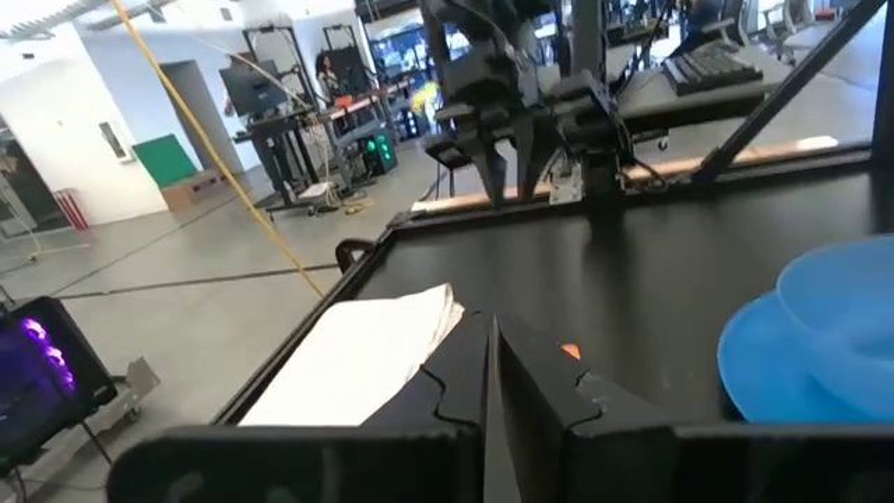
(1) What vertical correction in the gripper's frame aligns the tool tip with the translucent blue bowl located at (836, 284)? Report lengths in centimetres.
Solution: 8.1 down
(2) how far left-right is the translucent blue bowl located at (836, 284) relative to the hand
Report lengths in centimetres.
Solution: 28.2 to the right
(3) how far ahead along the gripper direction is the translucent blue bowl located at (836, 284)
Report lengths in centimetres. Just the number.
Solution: 21.7
